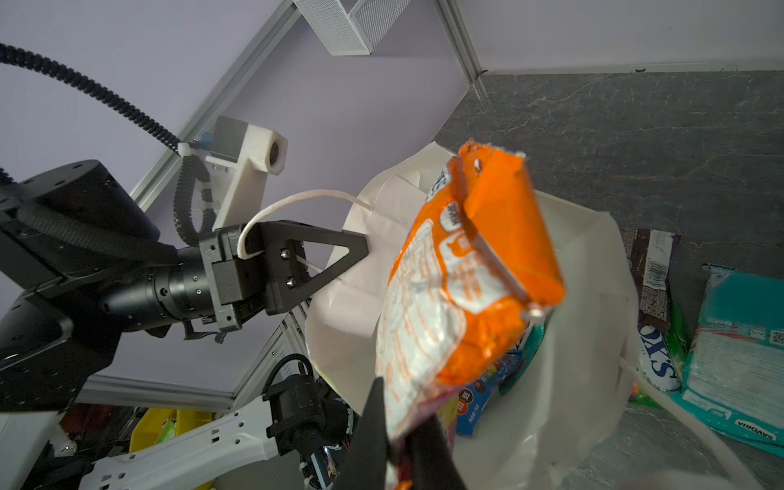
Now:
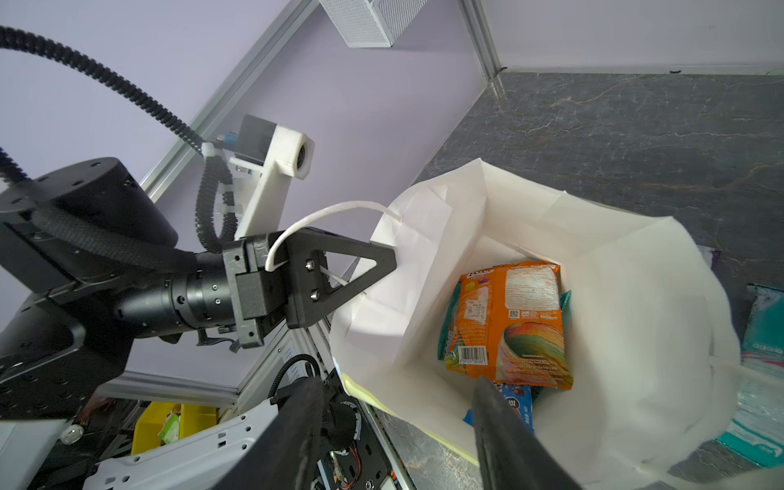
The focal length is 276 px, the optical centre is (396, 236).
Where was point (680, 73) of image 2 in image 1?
[644, 71]
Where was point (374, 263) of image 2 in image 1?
[347, 251]
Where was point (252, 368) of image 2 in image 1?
[247, 372]
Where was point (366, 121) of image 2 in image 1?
[352, 126]
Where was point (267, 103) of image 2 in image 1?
[253, 108]
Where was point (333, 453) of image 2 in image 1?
[327, 449]
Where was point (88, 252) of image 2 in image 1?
moved
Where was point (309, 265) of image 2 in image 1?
[284, 254]
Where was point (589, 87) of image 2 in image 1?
[563, 87]
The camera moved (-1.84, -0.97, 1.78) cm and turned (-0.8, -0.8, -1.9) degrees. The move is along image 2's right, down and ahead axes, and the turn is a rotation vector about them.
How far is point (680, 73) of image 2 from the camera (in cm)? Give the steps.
In image 1: (644, 71)
Lens distortion: small, but non-square pixels can throw off triangulation
Depth by eye: about 43.3 cm
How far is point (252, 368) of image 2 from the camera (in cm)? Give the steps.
In image 1: (247, 372)
Lens distortion: small, but non-square pixels can throw off triangulation
Depth by eye: about 68.9 cm
